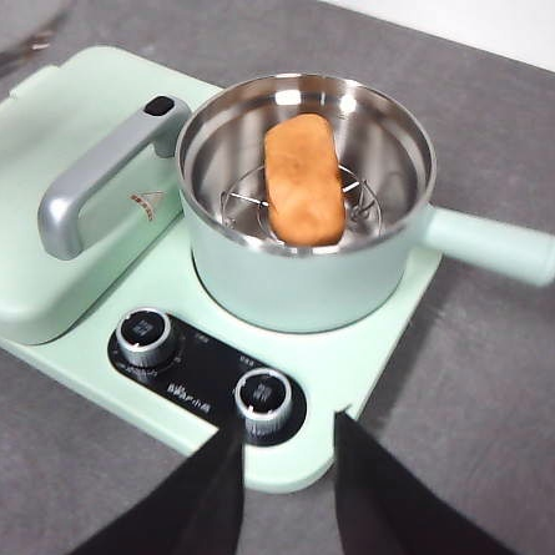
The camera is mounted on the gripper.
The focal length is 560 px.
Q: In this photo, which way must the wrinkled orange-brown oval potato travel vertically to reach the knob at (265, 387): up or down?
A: down
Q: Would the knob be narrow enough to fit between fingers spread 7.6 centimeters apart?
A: yes
